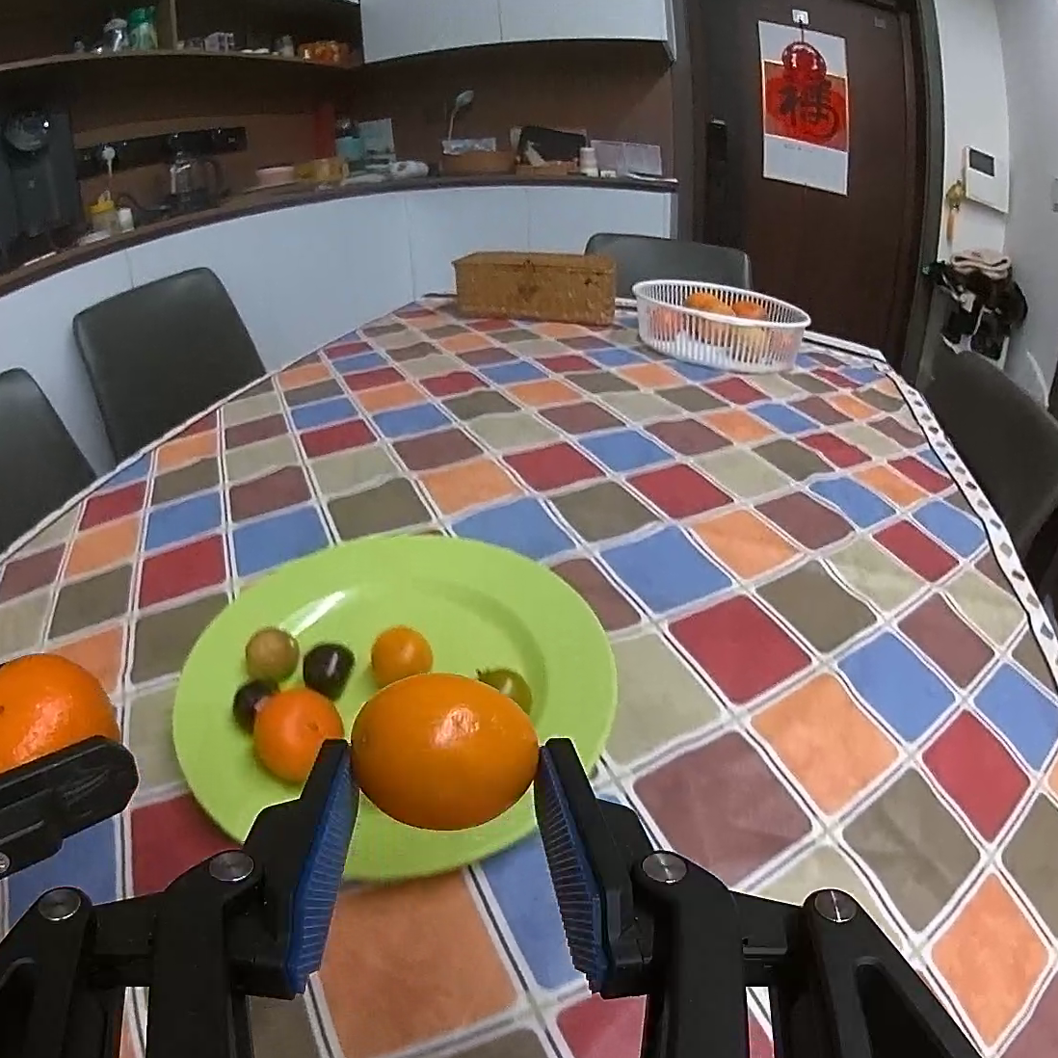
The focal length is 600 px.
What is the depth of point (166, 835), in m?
0.238
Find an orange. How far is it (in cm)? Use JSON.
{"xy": [445, 754], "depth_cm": 10.6}
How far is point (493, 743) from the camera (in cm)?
10.8
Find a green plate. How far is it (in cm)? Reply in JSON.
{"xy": [483, 602], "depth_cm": 33.4}
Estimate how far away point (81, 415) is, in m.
0.933
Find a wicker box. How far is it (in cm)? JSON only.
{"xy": [498, 284], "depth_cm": 85.1}
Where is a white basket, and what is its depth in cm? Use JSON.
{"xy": [686, 332], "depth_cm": 68.6}
